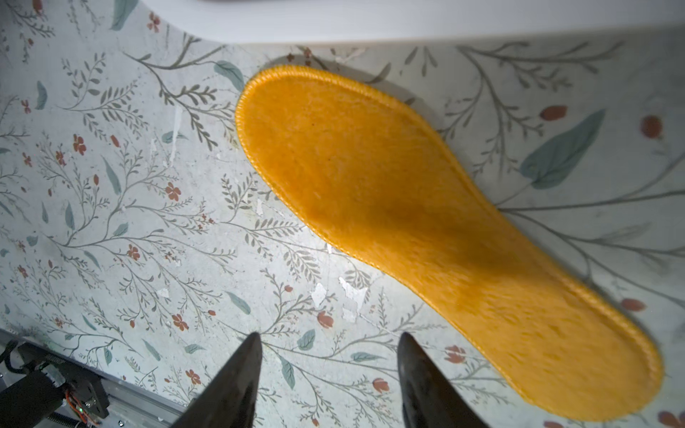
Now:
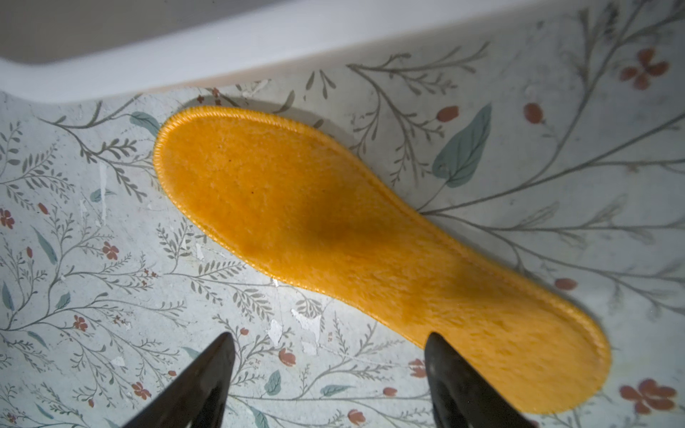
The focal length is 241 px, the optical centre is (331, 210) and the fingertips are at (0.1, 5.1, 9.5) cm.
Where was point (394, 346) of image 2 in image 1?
[435, 330]
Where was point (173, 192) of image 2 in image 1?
[249, 145]
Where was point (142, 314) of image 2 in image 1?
[193, 255]
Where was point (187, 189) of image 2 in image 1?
[263, 146]
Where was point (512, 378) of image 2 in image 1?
[553, 381]
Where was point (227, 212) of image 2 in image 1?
[299, 174]
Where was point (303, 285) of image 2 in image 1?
[359, 257]
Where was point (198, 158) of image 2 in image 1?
[280, 117]
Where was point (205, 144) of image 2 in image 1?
[291, 104]
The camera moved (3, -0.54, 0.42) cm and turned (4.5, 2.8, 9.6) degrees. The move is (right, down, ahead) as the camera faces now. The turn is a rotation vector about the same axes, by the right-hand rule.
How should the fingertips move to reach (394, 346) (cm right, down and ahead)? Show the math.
Match in image 1: (435, 330)
Lens distortion: small
Without the rotation = (435, 330) rotated by (-4.5, -2.8, -9.6) degrees = (445, 333)
Disparity in x = 445 - 394 = 51 px
Pixels from centre = 445 - 331 = 114 px
Depth = (focal length * move right - pixels from centre * move ahead) / disparity = (241 * 3 - 114 * 0.42) / 51 = (723 - 47.88) / 51 = 675.12 / 51 = 13.2 cm
Right of the camera ≈ 3.5 cm
Down from the camera ≈ 7.0 cm
From the fingertips = (right, down, depth) - fingertips = (3.5, 7.0, 13.2) - (0.1, 5.1, 9.5) = (3.4, 1.9, 3.7) cm
Between the fingers? no
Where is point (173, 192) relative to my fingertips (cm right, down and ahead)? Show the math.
Match in image 1: (249, 145)
Lens distortion: small
Without the rotation = (249, 145) rotated by (-4.5, -2.8, -9.6) degrees = (229, 179)
Disparity in x = 229 - 173 = 56 px
Pixels from centre = 229 - 331 = -102 px
Depth = (focal length * move right - pixels from centre * move ahead) / disparity = (241 * 3 - (-102) * 0.42) / 56 = (723 - (-42.84)) / 56 = 765.84 / 56 = 13.7 cm
Right of the camera = (x - centre x) * depth / focal length = (173 - 331) * 13.7 / 241 = -9.0 cm
Down from the camera = (y - centre y) * depth / focal length = (192 - 210) * 13.7 / 241 = -1.0 cm
From the fingertips = (right, down, depth) - fingertips = (-9.0, -1.0, 13.7) - (0.1, 5.1, 9.5) = (-9.1, -6.1, 4.2) cm
Between the fingers? no
